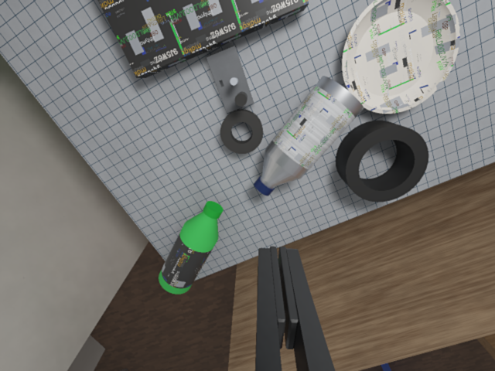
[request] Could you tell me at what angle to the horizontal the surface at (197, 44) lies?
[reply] 0 degrees.
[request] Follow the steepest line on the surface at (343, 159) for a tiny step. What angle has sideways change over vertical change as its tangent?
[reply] 1 degree.
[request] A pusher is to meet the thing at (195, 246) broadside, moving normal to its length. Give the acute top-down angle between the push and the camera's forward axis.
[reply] 62 degrees.
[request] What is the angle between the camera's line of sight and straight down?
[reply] 23 degrees.
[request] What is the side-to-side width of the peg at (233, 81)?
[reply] 0.9cm.
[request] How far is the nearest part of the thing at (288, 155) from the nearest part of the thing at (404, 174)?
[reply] 2.4cm.
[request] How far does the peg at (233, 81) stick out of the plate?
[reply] 2.9cm.
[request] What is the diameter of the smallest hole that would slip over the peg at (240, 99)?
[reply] 1.6cm.
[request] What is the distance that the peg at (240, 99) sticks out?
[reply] 4.3cm.
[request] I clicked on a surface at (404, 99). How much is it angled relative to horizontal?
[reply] 39 degrees.
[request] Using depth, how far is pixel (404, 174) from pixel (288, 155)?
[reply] 18.2cm.
